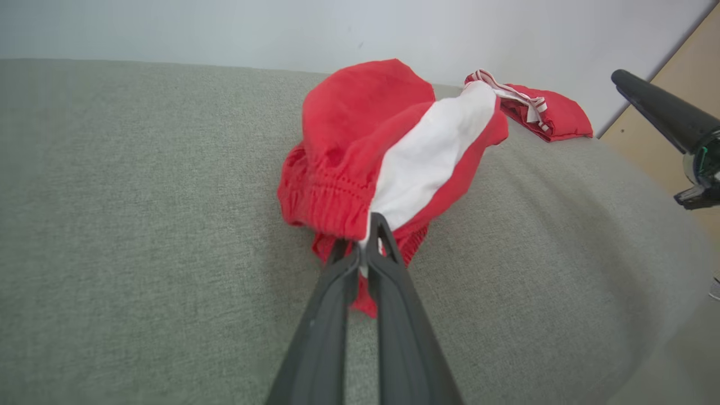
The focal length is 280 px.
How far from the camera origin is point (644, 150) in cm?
81.9

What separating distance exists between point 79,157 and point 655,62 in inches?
48.85

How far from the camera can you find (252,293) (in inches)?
6.07

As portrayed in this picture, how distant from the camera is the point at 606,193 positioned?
1.243ft

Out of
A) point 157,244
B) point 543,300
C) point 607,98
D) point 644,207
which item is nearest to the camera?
point 157,244

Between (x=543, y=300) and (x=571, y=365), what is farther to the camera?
(x=543, y=300)

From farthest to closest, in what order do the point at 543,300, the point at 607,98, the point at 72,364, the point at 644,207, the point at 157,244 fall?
the point at 607,98
the point at 644,207
the point at 543,300
the point at 157,244
the point at 72,364

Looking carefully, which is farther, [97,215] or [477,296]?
[477,296]

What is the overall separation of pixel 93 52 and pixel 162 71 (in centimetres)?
22.5

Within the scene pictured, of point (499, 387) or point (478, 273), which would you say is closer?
point (499, 387)

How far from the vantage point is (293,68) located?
1.745 feet

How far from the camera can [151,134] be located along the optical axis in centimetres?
21.1

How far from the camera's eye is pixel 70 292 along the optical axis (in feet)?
0.42

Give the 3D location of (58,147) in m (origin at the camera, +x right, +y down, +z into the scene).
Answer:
(-0.208, -0.033, 0.181)

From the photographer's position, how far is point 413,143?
12.8 cm

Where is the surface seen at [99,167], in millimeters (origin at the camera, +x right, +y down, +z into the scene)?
(-172, -19, 178)

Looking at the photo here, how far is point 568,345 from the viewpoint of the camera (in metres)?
0.19

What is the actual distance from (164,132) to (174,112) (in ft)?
0.11

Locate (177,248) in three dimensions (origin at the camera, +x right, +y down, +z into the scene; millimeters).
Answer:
(-103, 31, 157)

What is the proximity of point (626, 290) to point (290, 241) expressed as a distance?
0.31m

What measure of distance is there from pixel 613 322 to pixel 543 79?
0.76 meters

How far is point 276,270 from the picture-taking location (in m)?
0.17

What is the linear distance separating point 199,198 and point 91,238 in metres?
0.06
